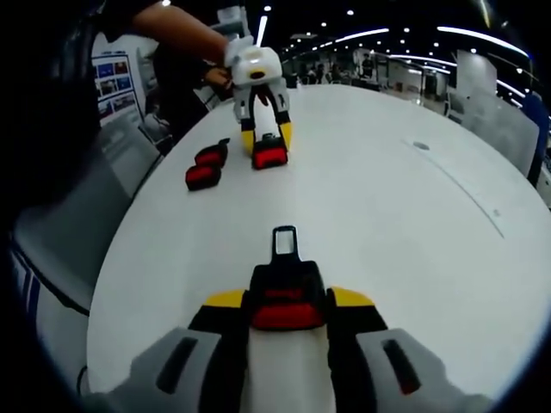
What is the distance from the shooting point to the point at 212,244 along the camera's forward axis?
173 mm

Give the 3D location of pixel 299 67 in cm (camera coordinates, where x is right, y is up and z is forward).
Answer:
(56.9, 485.3, 469.4)

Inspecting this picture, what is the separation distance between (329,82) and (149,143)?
20.512ft

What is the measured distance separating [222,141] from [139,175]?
225 mm

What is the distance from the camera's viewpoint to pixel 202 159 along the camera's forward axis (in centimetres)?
27.3

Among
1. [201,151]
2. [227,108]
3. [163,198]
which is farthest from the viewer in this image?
[227,108]

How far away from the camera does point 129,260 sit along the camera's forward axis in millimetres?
167

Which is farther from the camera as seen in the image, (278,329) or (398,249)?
(398,249)

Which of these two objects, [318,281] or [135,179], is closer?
[318,281]

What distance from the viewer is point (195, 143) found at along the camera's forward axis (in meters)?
0.448

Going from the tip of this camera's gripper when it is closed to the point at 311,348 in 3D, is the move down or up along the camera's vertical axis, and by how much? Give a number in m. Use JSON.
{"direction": "down", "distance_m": 0.030}

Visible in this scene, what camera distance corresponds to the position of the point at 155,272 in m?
0.152

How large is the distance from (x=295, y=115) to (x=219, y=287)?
0.511 metres

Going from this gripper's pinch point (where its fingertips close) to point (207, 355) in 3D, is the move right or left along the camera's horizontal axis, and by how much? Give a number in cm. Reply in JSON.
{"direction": "left", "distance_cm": 2.9}

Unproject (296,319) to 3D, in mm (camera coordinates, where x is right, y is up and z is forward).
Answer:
(8, -63, 92)

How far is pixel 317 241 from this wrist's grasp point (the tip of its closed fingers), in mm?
57

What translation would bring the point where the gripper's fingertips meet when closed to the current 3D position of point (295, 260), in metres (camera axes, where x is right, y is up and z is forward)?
(0.006, 0.024, 0.012)

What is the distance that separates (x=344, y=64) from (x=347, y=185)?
6415mm

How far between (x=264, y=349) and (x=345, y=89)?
57.63 inches

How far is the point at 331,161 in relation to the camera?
0.861 ft

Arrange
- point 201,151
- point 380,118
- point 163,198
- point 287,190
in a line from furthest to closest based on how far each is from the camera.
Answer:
point 380,118, point 201,151, point 163,198, point 287,190

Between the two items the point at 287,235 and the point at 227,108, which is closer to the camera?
the point at 287,235

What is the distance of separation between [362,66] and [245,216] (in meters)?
6.468

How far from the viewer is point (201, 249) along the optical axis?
0.170 meters

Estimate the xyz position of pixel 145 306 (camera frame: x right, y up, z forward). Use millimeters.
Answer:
(-135, -94, 122)

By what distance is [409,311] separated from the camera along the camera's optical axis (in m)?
0.097

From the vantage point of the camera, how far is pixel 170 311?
120 mm
